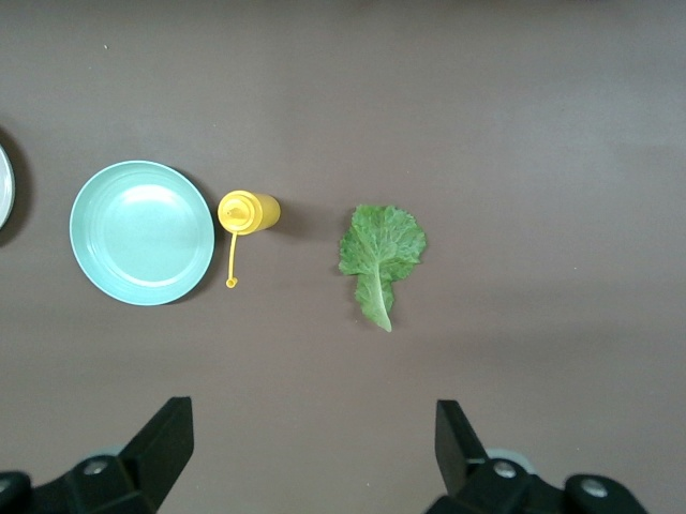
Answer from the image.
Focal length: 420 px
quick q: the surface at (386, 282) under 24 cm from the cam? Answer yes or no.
no
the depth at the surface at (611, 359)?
60.6 cm
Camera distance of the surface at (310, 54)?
55.1 cm
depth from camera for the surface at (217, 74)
55.6 cm
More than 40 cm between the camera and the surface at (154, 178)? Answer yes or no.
yes
